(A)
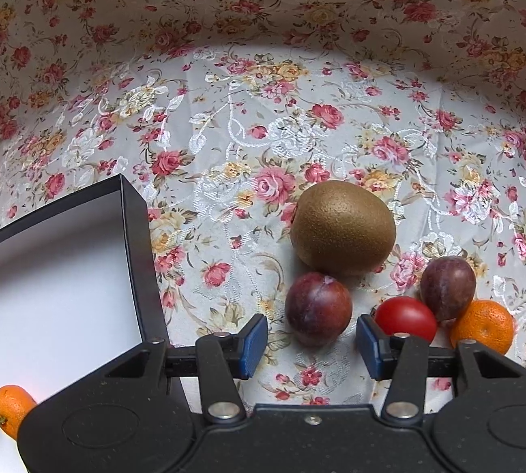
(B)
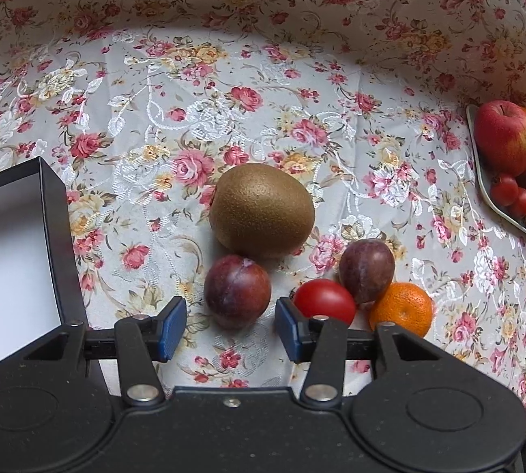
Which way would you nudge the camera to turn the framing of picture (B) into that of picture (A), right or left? left
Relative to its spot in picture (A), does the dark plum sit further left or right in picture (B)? left
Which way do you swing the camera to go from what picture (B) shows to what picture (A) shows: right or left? left
